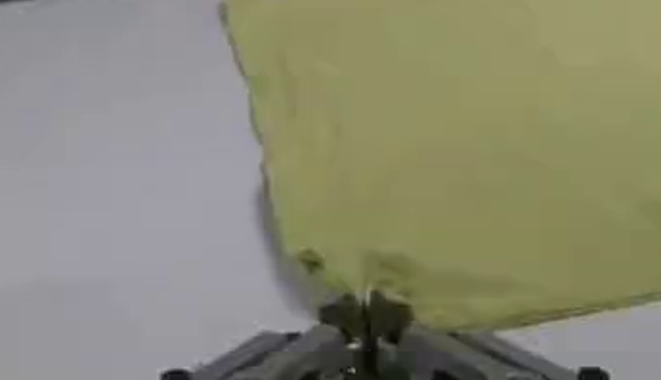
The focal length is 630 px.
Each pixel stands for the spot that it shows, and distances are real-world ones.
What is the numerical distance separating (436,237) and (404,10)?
0.280 m

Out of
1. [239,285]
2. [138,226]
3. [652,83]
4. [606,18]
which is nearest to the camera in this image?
[239,285]

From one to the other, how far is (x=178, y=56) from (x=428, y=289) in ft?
0.953

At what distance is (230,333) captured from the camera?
0.231 m

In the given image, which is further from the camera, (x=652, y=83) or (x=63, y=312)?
(x=652, y=83)

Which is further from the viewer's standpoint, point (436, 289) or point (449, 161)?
point (449, 161)

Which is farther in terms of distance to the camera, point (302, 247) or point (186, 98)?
point (186, 98)

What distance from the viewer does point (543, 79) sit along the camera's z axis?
37.7cm

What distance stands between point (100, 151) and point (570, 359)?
0.851 ft

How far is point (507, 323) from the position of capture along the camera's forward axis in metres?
0.225

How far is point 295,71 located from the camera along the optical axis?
407 mm

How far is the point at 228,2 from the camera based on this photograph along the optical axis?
20.53 inches

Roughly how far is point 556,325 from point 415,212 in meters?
0.078

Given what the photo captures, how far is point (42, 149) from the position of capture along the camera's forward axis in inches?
13.84

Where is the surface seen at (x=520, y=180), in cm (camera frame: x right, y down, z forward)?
(8.8, -0.5, 29.3)

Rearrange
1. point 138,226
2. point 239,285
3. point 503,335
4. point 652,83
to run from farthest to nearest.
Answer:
point 652,83 → point 138,226 → point 239,285 → point 503,335

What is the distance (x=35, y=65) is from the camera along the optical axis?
1.490 ft

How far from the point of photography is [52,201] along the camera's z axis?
12.20 inches

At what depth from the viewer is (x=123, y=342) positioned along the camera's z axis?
0.231 meters

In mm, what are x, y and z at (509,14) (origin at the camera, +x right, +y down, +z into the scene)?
(134, -132, 469)

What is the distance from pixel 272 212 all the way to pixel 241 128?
8.5 cm

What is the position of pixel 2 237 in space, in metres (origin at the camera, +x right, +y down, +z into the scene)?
(-0.150, 0.022, 0.288)

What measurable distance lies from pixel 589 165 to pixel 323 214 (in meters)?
0.128
